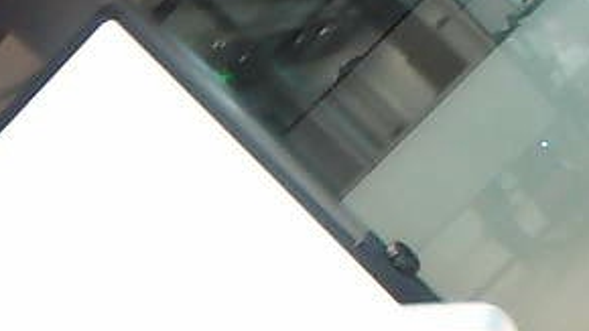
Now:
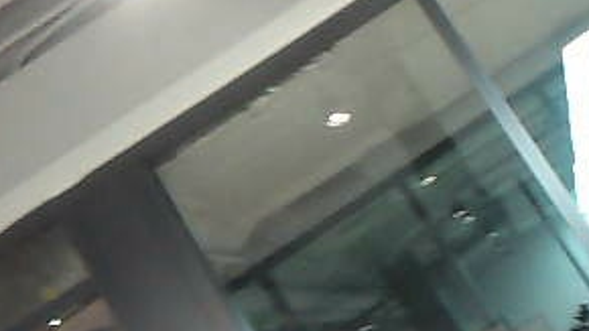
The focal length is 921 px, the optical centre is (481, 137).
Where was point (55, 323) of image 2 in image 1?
out of view
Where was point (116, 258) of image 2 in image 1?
out of view
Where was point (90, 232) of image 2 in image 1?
out of view
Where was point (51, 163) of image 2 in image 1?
out of view
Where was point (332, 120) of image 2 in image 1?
out of view
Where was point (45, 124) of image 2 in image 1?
out of view
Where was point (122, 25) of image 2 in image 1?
out of view
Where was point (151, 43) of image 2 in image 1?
out of view
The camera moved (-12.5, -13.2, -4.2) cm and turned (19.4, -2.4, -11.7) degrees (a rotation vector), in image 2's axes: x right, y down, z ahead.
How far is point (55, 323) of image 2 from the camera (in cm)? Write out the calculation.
In image 1: out of view, so can't triangulate
Estimated depth: about 296.8 cm
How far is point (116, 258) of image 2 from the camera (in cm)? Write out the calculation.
In image 1: out of view, so can't triangulate
Estimated depth: about 293.9 cm
